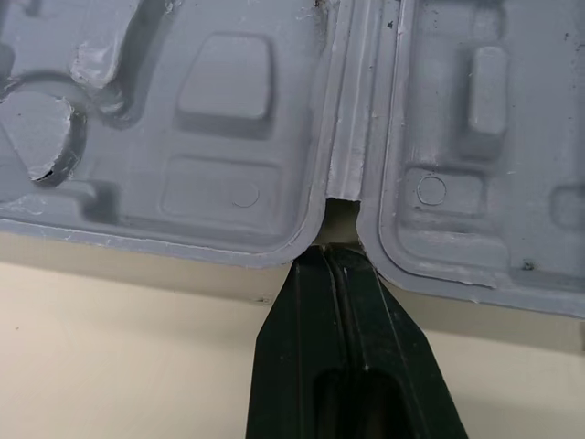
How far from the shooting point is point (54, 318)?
0.103 meters

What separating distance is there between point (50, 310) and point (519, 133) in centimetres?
14.1

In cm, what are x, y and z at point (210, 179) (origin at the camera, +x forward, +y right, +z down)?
(9.9, -2.2, -1.1)

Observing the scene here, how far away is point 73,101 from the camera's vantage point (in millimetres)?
104

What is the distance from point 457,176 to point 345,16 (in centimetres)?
5.2

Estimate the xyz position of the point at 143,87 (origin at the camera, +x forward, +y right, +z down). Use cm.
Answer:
(10.5, -4.4, -3.9)

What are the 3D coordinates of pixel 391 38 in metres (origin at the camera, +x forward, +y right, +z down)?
(0.089, 0.025, -0.045)

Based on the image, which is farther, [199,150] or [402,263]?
[199,150]

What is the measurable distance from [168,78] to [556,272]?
11.7 centimetres

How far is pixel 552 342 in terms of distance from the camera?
0.306 ft

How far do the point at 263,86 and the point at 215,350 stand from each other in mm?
75

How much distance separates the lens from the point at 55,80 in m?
0.106

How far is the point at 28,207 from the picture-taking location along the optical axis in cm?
9.3

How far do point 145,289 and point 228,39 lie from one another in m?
0.077

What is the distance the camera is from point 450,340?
0.094 metres

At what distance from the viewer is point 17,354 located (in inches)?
4.01

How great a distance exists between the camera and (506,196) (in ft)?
0.307

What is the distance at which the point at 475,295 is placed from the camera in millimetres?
75

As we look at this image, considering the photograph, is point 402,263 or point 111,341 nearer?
point 402,263

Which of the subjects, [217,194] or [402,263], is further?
[217,194]

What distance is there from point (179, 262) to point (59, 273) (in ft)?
0.119
